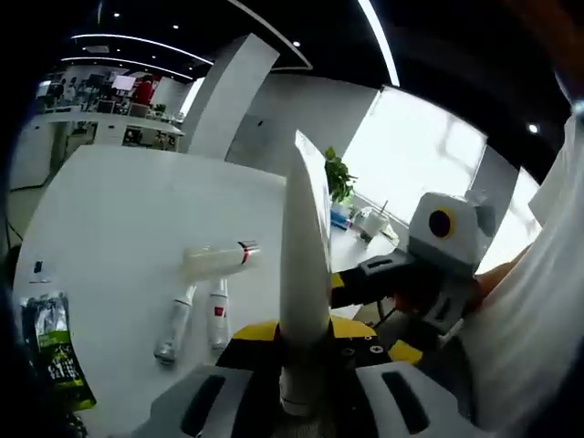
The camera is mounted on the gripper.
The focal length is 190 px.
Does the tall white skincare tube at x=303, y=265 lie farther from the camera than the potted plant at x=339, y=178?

no

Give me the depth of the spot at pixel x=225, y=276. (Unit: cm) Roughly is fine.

31

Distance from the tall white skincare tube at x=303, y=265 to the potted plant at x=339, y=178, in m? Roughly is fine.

1.14

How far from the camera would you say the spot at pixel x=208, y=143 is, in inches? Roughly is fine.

94

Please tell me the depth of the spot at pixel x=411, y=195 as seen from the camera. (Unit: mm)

2140

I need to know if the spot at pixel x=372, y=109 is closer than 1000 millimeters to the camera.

no

